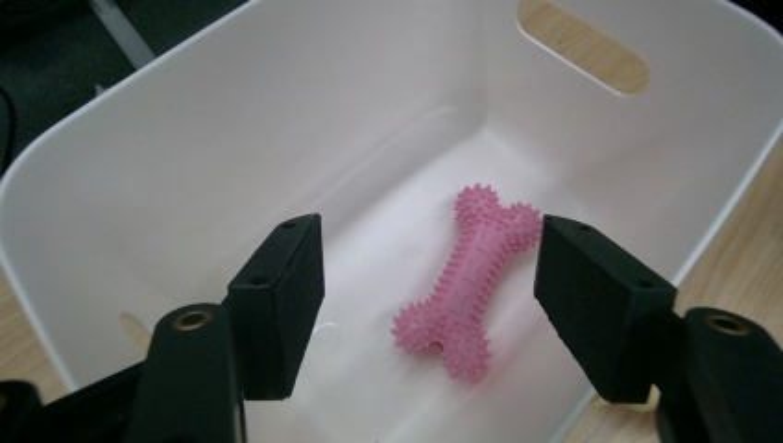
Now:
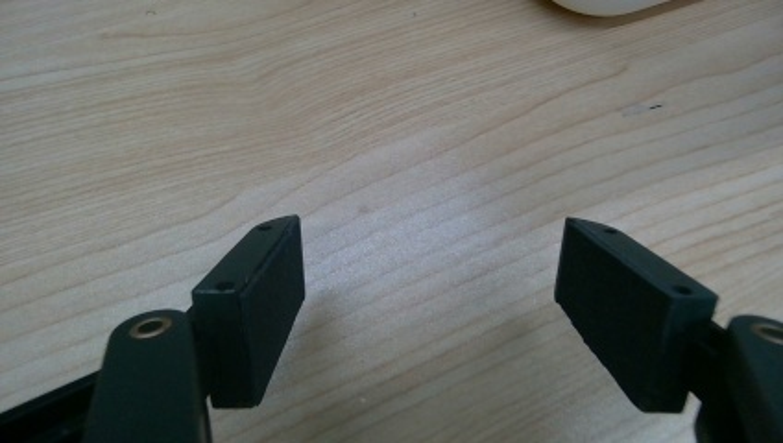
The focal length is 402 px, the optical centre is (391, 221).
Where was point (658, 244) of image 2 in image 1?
out of view
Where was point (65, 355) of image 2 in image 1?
out of view
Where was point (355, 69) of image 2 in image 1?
out of view
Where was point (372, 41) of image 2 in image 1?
out of view
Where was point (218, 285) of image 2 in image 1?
on the gripper
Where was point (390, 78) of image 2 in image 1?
out of view
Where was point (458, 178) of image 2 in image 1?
out of view
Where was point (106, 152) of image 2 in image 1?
out of view
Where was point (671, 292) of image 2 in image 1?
on the gripper
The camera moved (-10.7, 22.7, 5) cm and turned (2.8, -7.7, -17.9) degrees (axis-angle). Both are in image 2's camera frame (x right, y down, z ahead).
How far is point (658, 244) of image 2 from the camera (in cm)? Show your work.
In image 1: out of view, so can't triangulate
Estimated depth ~ 12.5 cm
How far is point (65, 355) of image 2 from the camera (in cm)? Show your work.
In image 1: out of view, so can't triangulate
Estimated depth ~ 10.9 cm
